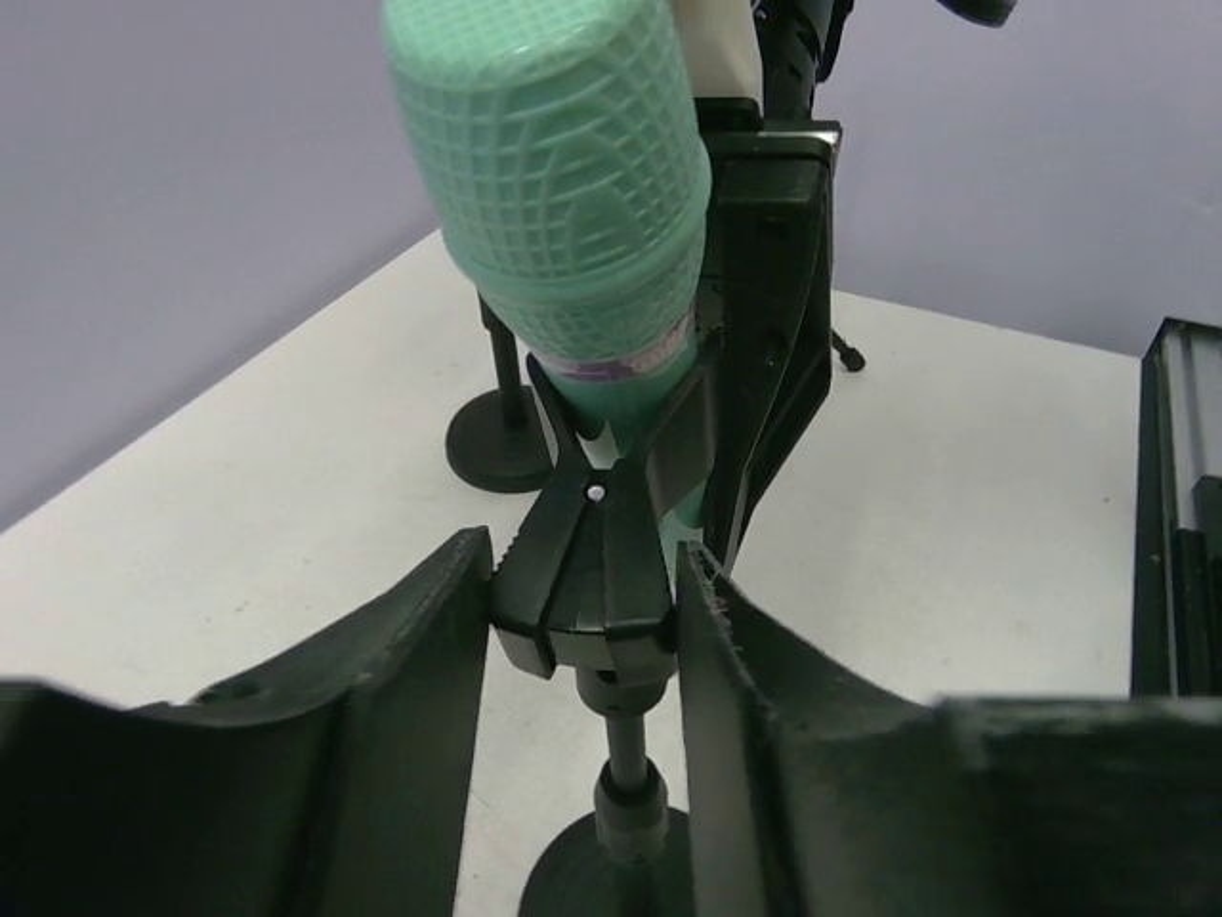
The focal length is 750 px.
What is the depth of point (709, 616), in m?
0.100
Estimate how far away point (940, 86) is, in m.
0.628
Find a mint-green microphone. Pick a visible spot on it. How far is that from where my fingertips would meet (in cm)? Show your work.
Where the fingertips would meet: at (581, 553), depth ≈ 14.9 cm
Mint-green microphone: at (548, 109), depth ≈ 10.4 cm
Forward = object depth - fingertip depth = 10.4 - 14.9 = -4.5 cm
Right of the fingertips ≈ -0.3 cm
Down from the fingertips ≈ -6.7 cm
Total distance = √(forward² + right² + down²) = √((-4.5)² + (-0.3)² + (-6.7)²) = 8.1 cm
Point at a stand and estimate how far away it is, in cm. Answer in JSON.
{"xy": [493, 438], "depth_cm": 55.9}
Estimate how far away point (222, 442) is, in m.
0.587
